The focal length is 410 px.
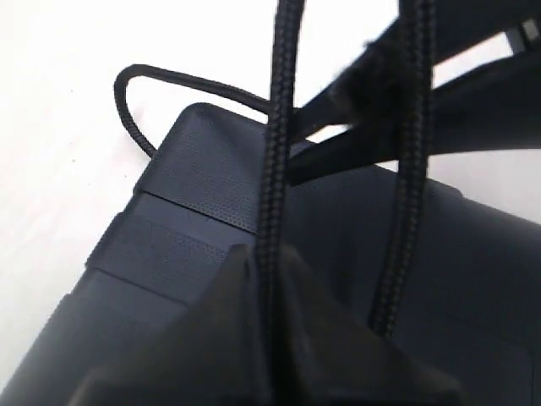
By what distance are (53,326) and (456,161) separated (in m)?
0.251

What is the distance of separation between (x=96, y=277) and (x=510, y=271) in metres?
0.173

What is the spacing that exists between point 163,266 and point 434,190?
12.9cm

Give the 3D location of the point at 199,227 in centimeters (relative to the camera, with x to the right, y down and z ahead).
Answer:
(-3.0, 1.9, 17.8)

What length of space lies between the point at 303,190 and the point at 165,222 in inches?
2.48

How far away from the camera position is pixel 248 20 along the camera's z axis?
0.335 metres

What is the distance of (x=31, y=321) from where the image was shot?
0.213 m

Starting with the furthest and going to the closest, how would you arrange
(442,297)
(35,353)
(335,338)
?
(442,297), (35,353), (335,338)

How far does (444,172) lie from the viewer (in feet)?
0.908

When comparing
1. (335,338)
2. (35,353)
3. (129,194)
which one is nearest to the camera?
(335,338)

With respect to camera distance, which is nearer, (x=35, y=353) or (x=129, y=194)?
(x=35, y=353)

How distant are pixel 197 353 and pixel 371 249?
0.131m

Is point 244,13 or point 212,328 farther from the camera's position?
point 244,13

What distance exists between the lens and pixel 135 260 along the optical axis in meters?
0.169

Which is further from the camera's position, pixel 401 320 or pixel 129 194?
pixel 129 194

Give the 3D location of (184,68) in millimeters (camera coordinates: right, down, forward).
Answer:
(-62, -84, 305)

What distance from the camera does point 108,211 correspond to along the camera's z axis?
0.246 m

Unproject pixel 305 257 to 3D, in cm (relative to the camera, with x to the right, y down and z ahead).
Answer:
(1.5, 3.1, 17.6)

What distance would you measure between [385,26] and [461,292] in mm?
241

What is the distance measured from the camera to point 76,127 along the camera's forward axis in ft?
0.897

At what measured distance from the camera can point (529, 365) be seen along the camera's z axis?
0.164 m

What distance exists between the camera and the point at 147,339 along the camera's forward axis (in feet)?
0.509

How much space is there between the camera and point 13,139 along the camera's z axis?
266mm
